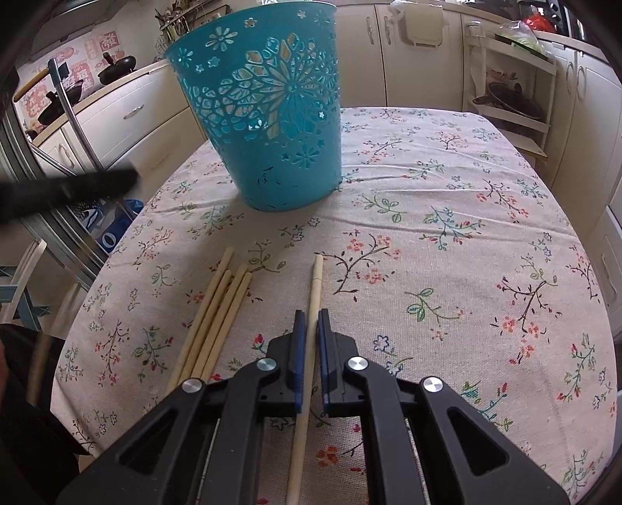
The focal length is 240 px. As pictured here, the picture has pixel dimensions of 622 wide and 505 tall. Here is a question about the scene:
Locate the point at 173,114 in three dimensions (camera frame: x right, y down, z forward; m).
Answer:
(-0.811, -0.849, 1.027)

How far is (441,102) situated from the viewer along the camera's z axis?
806 millimetres

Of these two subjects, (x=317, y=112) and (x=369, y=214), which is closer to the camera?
(x=317, y=112)

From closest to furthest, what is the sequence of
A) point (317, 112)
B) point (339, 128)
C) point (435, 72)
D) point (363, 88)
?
point (317, 112) → point (339, 128) → point (435, 72) → point (363, 88)

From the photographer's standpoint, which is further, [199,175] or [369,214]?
[199,175]

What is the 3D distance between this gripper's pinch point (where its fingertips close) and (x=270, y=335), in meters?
0.026

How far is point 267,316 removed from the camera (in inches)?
5.47

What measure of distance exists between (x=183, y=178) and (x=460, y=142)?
37.2 cm

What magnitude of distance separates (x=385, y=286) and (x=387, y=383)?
0.075m

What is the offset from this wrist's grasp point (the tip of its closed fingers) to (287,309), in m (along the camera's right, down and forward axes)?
(-0.016, -0.007, 0.011)

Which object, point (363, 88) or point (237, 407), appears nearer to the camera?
point (237, 407)

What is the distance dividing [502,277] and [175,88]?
1.624m

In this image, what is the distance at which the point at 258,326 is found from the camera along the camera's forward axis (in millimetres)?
136

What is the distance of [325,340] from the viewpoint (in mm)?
98

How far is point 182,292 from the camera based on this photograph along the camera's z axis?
0.533 feet

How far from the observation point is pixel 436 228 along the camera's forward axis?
0.157 metres

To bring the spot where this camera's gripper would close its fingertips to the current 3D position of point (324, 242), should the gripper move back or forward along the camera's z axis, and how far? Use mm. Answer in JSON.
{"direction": "forward", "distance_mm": 39}

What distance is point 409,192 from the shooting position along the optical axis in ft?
0.611

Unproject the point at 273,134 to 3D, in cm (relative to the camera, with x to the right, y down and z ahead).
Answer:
(-2.6, -8.4, 14.2)

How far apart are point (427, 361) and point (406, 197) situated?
131mm

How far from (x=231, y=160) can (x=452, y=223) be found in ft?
0.569

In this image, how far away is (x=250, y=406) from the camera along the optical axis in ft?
0.199

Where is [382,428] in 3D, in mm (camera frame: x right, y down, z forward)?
(19, 45, 50)

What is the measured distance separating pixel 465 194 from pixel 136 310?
0.297 meters

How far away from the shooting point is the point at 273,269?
0.161 meters

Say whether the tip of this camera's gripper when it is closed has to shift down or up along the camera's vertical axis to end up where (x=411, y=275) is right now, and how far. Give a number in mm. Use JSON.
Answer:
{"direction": "up", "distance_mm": 27}

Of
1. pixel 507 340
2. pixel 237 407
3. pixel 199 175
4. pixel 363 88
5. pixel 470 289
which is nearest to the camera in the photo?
pixel 237 407
